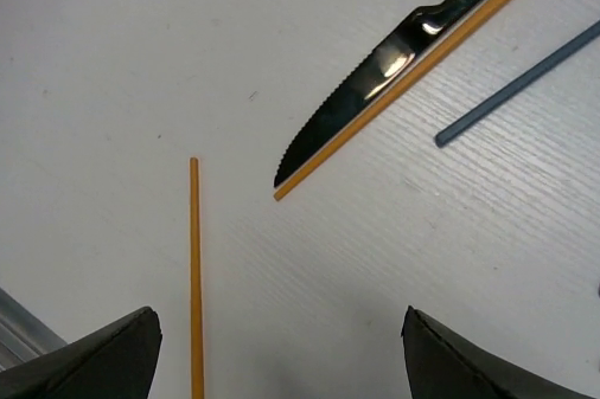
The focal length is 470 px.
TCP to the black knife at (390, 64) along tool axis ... 15.4 centimeters
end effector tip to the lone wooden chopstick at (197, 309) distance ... 14.6 centimeters
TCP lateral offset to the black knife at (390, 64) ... 5.3 centimeters to the right
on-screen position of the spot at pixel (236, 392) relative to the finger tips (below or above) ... below
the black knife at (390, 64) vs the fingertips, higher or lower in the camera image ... higher
